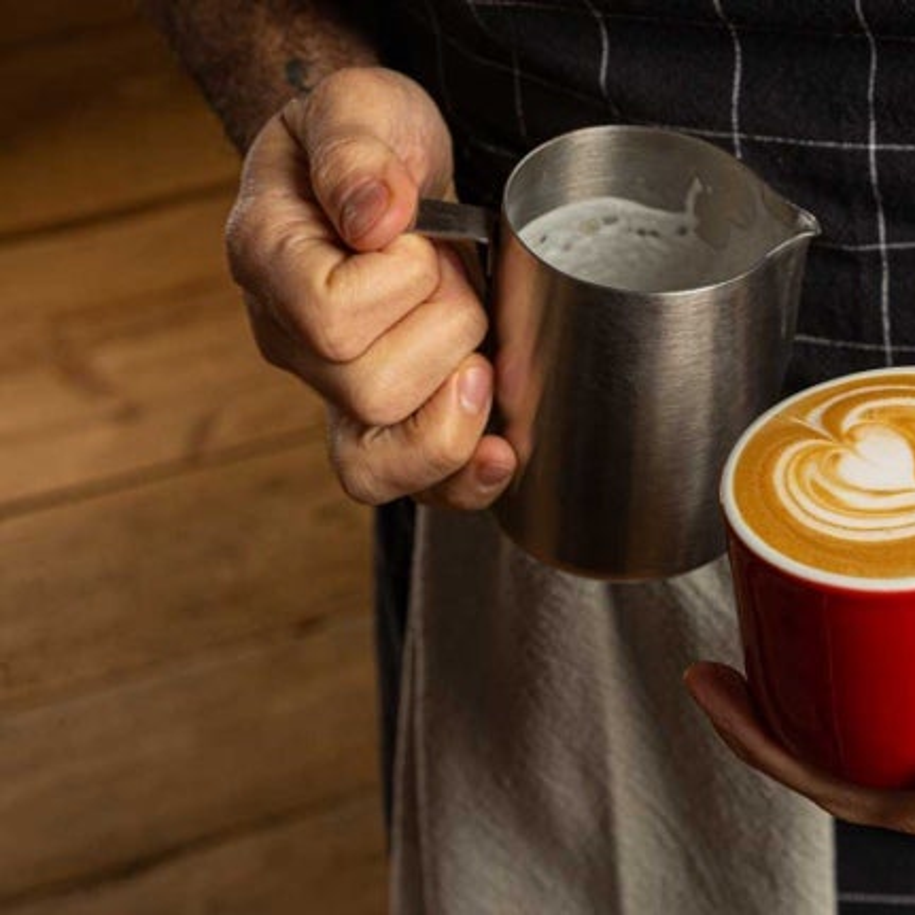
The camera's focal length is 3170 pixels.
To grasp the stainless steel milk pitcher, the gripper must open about 0.079 m.
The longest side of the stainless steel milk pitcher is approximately 0.122 m.
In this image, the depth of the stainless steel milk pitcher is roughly 0.829 m.
